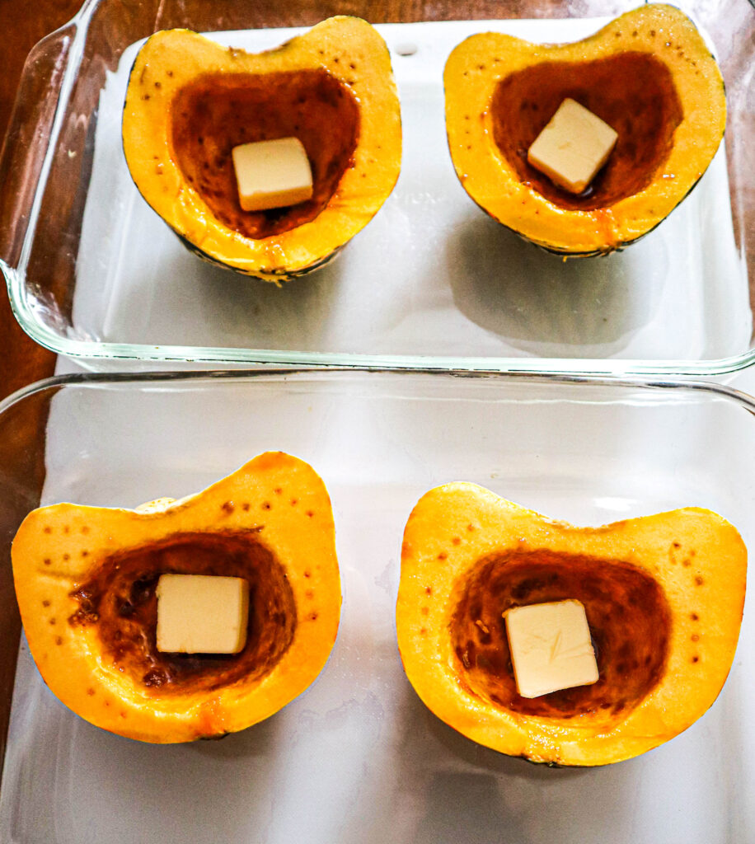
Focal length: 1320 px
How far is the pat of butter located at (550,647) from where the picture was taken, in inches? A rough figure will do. 19
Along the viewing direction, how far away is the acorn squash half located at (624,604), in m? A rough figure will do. 0.50
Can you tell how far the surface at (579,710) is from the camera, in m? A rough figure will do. 0.49
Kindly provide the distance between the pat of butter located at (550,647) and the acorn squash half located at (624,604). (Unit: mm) 34
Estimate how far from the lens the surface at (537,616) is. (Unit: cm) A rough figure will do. 49
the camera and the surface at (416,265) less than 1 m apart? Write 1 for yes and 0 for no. 1
